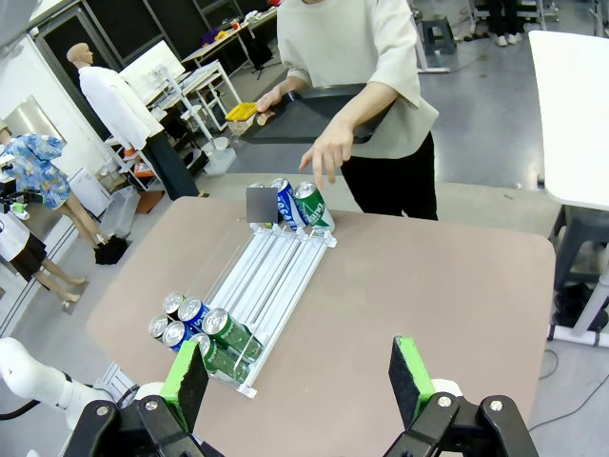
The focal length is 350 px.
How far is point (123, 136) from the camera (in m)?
2.296
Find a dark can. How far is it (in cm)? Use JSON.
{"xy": [157, 326], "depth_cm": 63.3}
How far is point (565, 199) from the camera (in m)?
0.601
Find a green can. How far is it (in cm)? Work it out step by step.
Pixel: (221, 326)
Opposite edges: (226, 345), (241, 323)
Span in the image = sqrt((241 - 226)^2 + (345 - 323)^2) = 27 px
True span ≈ 4.6 cm
Distance from the camera = focal length * true span / span in the image = 350 * 4.6 / 27 = 59.6 cm
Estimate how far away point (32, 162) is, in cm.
199.7
